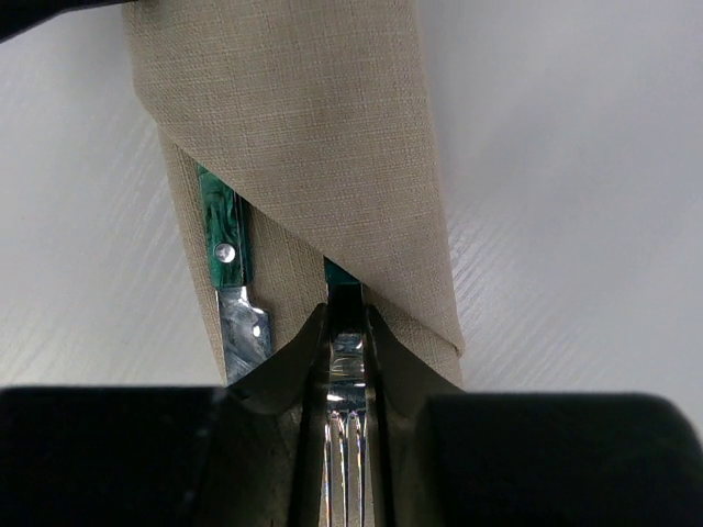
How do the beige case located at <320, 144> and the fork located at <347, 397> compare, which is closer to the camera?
beige case
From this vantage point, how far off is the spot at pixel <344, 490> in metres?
0.158
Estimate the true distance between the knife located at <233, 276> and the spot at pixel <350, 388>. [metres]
0.054
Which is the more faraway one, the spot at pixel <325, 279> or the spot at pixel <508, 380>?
spot at pixel <508, 380>
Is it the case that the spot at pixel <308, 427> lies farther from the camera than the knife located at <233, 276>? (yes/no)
no
